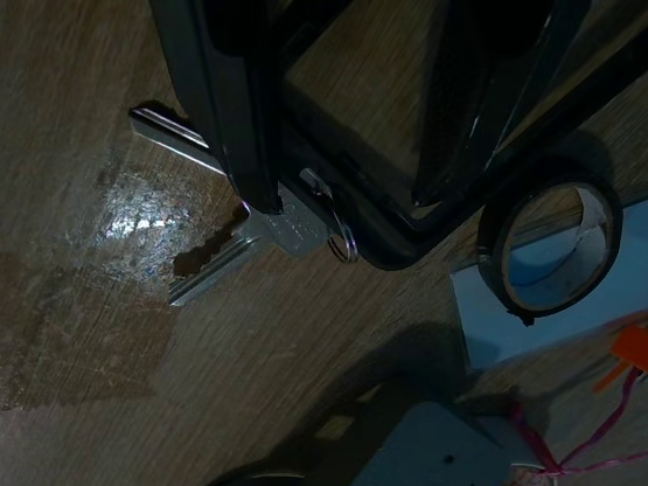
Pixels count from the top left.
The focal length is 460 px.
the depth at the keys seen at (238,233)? 12.5 cm.
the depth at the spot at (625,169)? 14.0 cm.
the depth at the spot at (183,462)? 18.0 cm.
